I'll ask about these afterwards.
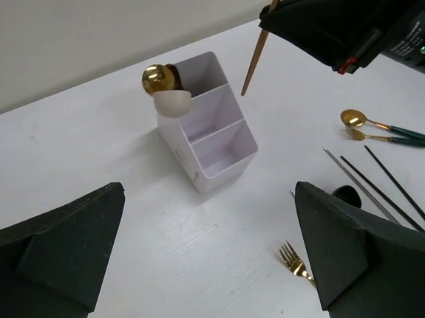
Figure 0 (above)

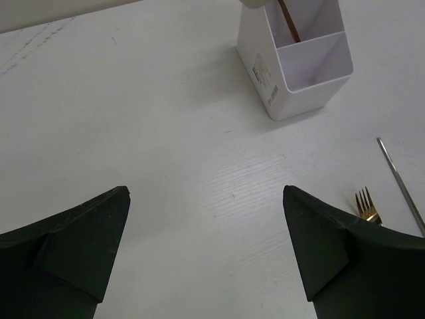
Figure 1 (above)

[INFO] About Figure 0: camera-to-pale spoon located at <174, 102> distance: 0.333 metres
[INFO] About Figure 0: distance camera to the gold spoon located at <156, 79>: 0.346 metres
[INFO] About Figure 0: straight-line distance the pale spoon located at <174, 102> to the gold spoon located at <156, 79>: 0.040 metres
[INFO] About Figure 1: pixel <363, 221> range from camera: 0.091 metres
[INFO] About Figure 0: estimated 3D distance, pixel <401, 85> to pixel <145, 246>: 0.643 metres
